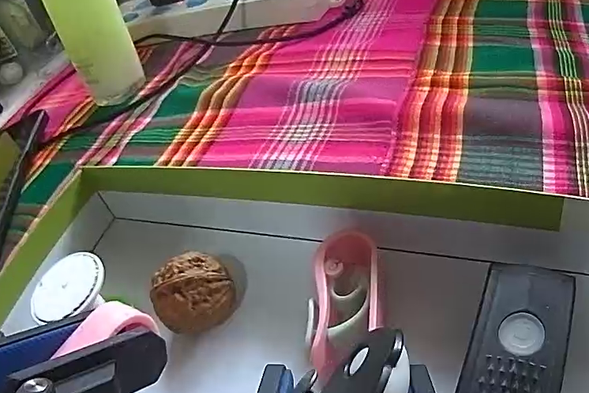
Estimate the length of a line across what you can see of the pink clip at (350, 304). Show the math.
Actual size ≈ 2.3 cm
Endpoints: (309, 302), (381, 307)
Size in pixels = √((381 − 309)² + (307 − 302)²) = 72 px
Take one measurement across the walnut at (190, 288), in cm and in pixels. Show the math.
Actual size ≈ 2.8 cm
Endpoints: (178, 256), (207, 329)
Size in pixels = √((207 − 178)² + (329 − 256)²) = 79 px
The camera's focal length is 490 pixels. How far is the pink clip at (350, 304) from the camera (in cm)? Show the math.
Depth = focal length × actual size ÷ size in pixels = 490 × 2.3 ÷ 72 = 15.7 cm
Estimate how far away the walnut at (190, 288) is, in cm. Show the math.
Depth = focal length × actual size ÷ size in pixels = 490 × 2.8 ÷ 79 = 17.4 cm
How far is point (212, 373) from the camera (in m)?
0.160
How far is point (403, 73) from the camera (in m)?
0.257
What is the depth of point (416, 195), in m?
0.151
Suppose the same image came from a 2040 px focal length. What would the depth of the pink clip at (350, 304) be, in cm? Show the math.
Depth = focal length × actual size ÷ size in pixels = 2040 × 2.3 ÷ 72 = 65.2 cm
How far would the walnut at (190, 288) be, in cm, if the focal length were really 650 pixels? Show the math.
Depth = focal length × actual size ÷ size in pixels = 650 × 2.8 ÷ 79 = 23.0 cm
